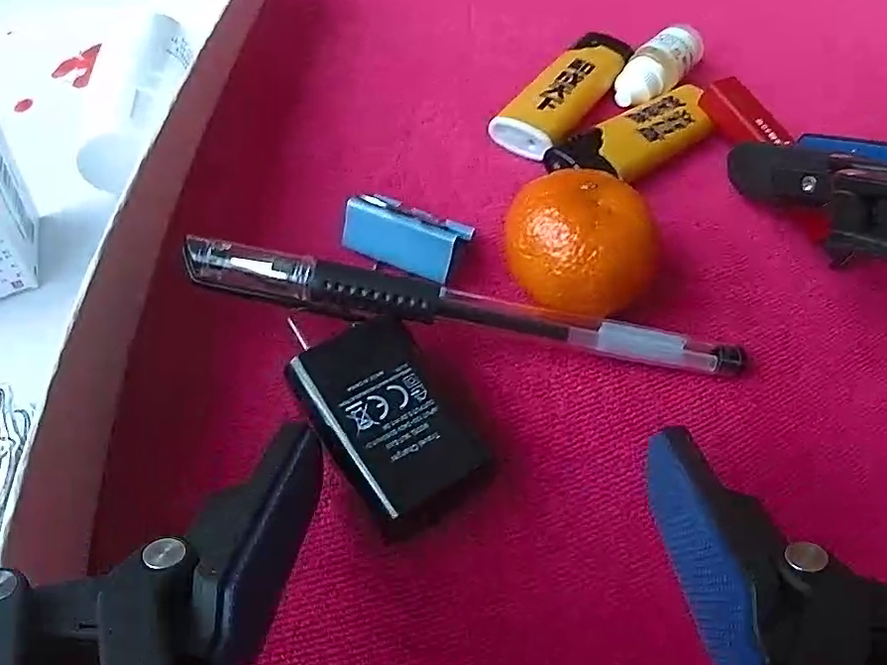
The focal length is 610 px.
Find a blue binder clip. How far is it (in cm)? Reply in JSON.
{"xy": [403, 236], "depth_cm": 16.0}
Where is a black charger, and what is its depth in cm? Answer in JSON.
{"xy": [391, 424], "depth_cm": 12.1}
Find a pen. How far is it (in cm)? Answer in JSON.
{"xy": [461, 310], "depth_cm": 14.3}
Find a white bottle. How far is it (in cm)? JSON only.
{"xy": [134, 107], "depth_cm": 15.5}
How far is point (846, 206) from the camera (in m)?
0.122
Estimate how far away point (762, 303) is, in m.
0.173
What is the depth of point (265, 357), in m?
0.147
